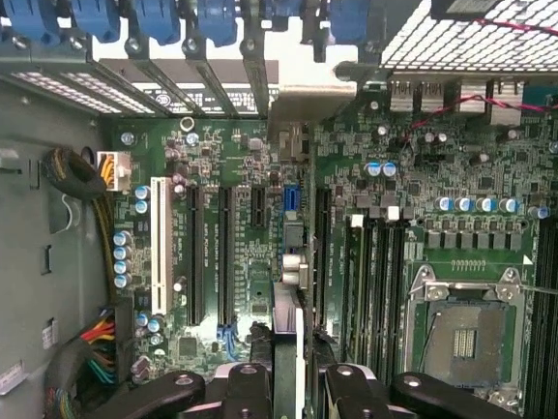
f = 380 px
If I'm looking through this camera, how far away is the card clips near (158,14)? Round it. About 0.12 metres from the camera.
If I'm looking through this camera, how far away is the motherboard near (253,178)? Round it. About 0.24 metres from the camera.
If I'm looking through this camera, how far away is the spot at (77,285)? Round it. About 0.22 metres from the camera.
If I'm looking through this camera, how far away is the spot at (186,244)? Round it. About 0.25 metres from the camera.
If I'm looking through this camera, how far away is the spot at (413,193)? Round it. About 0.24 metres from the camera.
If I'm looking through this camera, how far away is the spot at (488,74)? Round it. About 0.21 metres from the camera.
